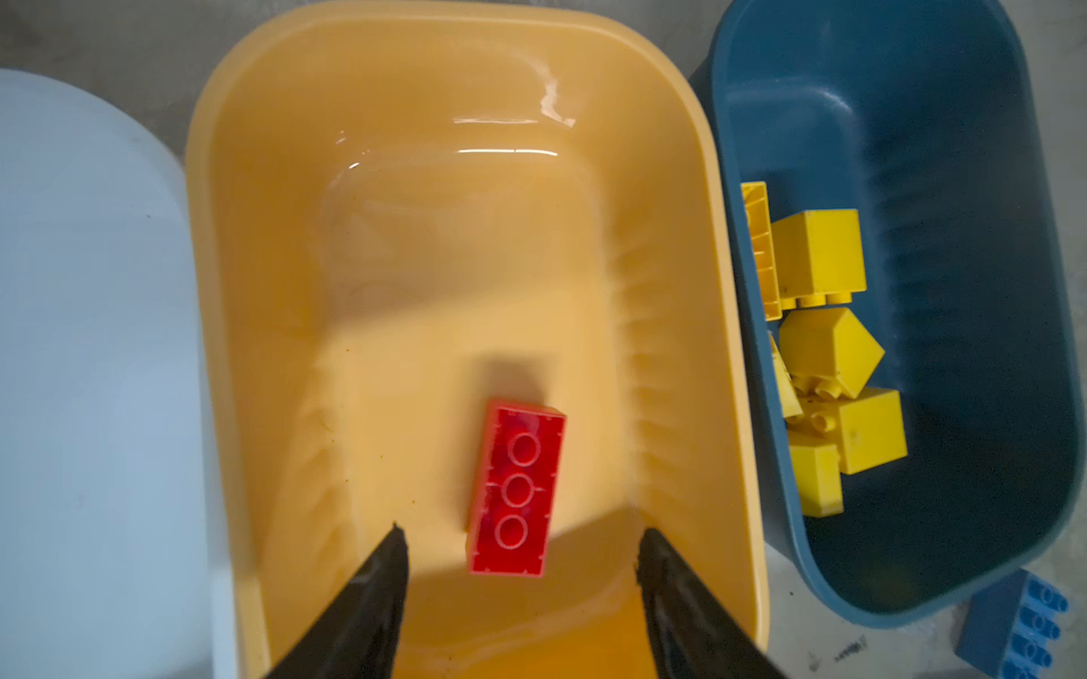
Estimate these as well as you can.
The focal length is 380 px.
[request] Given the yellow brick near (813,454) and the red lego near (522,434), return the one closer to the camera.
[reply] red lego
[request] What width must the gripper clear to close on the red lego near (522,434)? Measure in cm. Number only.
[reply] 3.2
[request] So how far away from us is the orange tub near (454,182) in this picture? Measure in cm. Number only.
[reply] 17.5
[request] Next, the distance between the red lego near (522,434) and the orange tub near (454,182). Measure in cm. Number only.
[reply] 10.9
